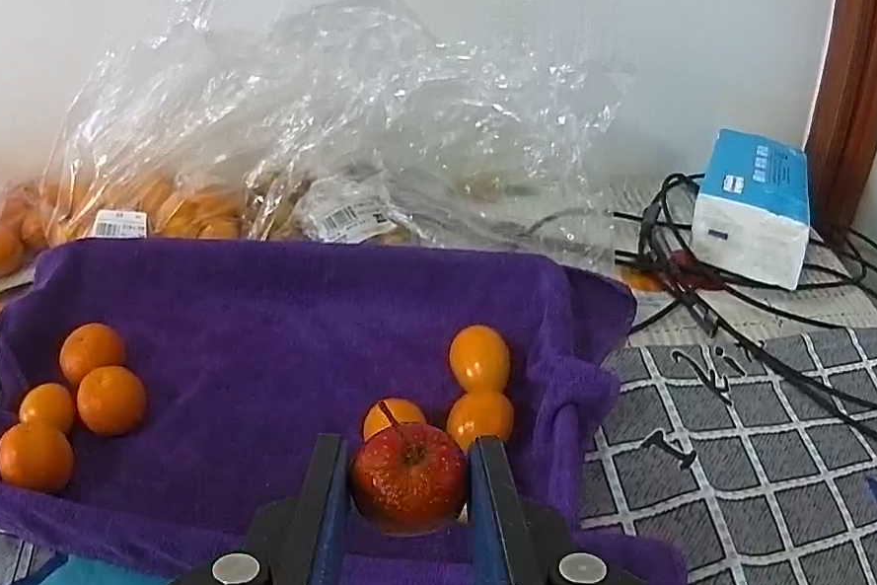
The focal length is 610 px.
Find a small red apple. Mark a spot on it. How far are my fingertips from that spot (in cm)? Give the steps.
Where the fingertips would meet: at (412, 465), depth ≈ 12.9 cm
Small red apple: at (407, 476), depth ≈ 11.0 cm
Forward = object depth − fingertip depth = 11.0 − 12.9 = -1.9 cm
Right of the fingertips ≈ -0.1 cm
Down from the fingertips ≈ -0.3 cm
Distance = √(forward² + right² + down²) = √((-1.9)² + (-0.1)² + (-0.3)²) = 1.9 cm
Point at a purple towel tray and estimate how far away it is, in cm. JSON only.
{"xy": [279, 319], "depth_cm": 37.3}
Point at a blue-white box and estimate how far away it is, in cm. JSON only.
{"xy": [753, 207], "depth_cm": 36.8}
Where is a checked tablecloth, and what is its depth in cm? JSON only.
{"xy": [743, 467], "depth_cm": 27.4}
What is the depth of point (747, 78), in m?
0.47
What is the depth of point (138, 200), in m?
0.43
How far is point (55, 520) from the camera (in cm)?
23.5
